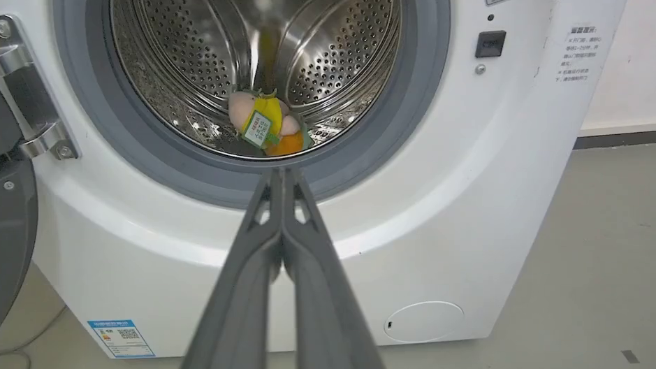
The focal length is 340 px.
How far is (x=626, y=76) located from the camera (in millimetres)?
903

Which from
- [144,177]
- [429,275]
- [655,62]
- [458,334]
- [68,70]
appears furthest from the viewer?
[655,62]

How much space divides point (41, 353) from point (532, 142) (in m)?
0.833

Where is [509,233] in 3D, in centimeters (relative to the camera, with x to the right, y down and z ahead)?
(20.9, 5.6, 42.4)

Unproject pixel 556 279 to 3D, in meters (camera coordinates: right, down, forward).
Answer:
(0.426, 0.177, 0.694)

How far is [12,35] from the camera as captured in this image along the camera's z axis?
9.70 inches

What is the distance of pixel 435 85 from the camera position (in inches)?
12.64

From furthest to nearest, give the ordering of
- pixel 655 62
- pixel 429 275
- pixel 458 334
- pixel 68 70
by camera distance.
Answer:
pixel 655 62, pixel 458 334, pixel 429 275, pixel 68 70

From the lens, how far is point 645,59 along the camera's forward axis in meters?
0.881

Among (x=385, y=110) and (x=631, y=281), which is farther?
(x=631, y=281)

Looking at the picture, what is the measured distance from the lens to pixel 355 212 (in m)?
0.409

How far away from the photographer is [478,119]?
34.8 centimetres

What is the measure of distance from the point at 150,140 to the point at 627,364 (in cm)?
75.6

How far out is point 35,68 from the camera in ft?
0.872

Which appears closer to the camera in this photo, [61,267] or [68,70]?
[68,70]

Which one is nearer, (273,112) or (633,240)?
(273,112)

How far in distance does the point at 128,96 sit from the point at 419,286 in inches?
16.94

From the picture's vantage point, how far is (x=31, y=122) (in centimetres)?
29.3

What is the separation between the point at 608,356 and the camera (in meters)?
0.576

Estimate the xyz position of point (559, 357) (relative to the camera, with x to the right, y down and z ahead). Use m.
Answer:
(0.358, 0.269, 0.579)

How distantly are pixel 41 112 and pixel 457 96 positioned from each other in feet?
1.298

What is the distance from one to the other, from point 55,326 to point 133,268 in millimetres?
400

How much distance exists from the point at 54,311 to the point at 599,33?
36.84 inches
